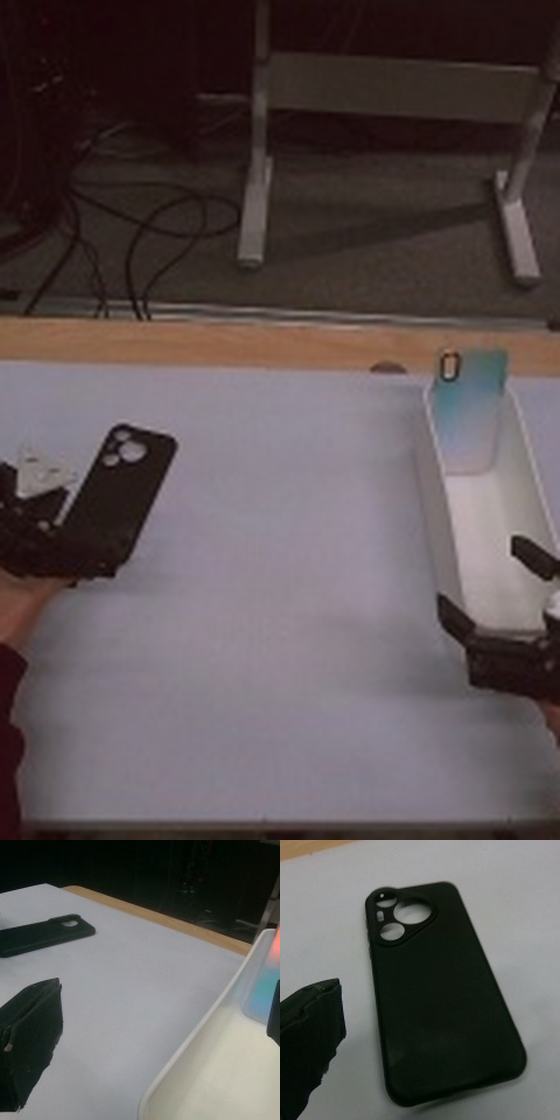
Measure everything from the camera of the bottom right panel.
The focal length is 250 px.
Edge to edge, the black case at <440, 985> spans 7.5 centimetres.
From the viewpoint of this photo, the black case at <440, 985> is 15.9 centimetres away.
